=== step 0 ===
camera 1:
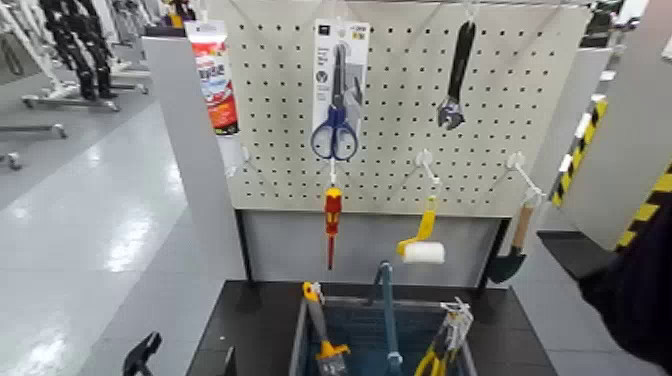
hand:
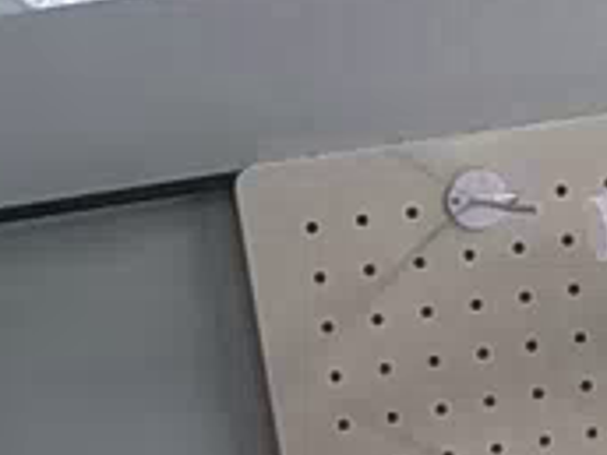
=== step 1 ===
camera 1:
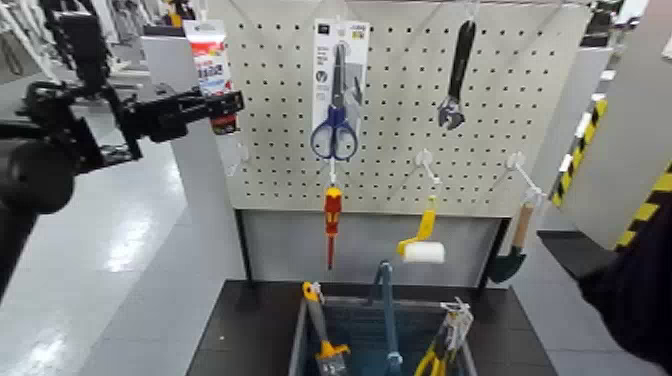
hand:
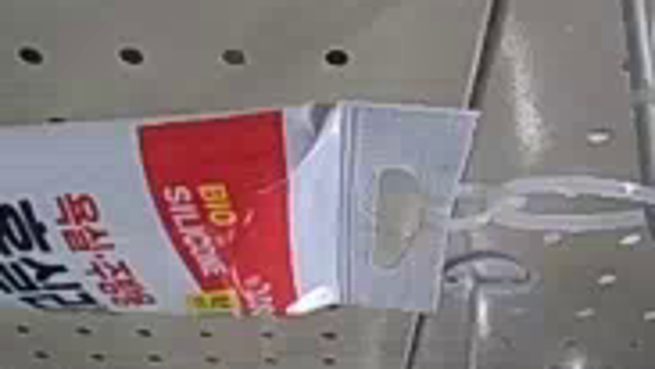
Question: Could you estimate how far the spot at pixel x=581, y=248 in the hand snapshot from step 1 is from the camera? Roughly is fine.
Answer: 295 mm

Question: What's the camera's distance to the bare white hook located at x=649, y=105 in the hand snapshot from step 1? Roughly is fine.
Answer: 130 mm

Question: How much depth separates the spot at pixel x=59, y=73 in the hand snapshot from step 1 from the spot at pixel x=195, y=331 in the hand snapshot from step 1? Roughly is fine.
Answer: 130 mm

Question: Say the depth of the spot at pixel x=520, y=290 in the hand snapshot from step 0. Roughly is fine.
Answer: 432 mm

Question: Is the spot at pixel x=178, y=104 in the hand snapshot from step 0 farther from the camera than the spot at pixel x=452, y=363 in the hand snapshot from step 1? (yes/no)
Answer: yes

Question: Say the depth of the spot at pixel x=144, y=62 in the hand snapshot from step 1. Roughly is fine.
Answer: 222 mm

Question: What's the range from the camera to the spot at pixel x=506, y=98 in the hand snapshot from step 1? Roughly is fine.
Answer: 231 mm

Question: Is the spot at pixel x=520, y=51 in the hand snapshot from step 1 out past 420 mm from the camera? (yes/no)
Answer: no

